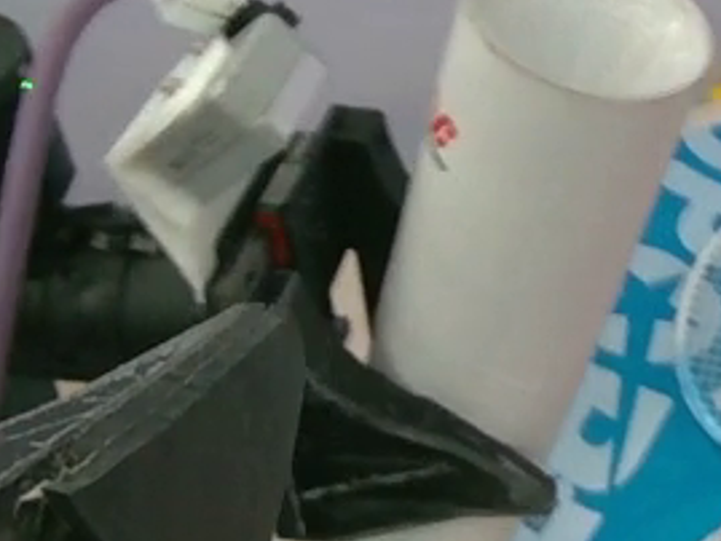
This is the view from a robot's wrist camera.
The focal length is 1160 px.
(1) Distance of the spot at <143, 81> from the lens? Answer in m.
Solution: 0.802 m
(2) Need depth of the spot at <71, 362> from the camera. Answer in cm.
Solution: 39.0 cm
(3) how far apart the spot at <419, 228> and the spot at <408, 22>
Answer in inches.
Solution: 21.1 in
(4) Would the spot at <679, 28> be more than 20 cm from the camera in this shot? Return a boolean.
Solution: true
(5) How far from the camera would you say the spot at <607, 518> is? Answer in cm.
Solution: 63.8 cm
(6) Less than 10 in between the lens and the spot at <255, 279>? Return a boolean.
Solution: false
